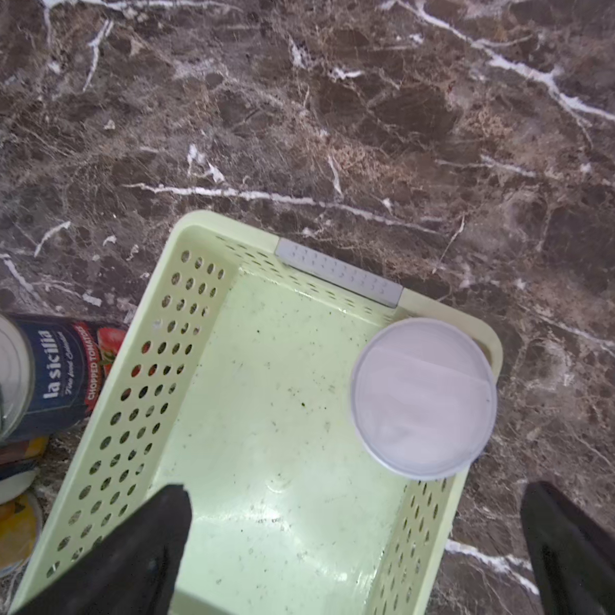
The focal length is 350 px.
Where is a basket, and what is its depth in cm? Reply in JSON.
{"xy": [223, 415], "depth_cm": 27.8}
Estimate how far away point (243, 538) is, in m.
0.267
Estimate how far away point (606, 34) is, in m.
0.295
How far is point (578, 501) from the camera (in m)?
0.258
